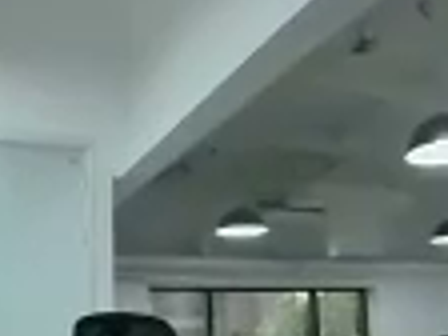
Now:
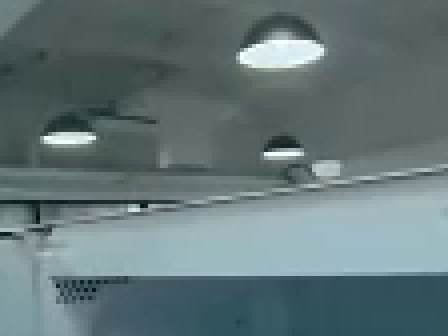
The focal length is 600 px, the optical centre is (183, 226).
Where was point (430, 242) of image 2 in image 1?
out of view
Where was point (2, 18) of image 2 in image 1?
[189, 133]
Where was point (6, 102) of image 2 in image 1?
[181, 195]
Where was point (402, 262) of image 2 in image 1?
out of view
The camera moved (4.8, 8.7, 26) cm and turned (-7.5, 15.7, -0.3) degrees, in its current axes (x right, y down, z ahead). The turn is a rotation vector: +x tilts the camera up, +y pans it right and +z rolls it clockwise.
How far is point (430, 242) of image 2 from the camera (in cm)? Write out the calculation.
Same point in image 1: out of view, so can't triangulate
Estimated depth ~ 18.4 cm
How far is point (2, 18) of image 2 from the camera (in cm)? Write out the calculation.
Same point in image 1: (189, 133)
Lens distortion: too large to triangulate
Estimated depth ~ 271.4 cm
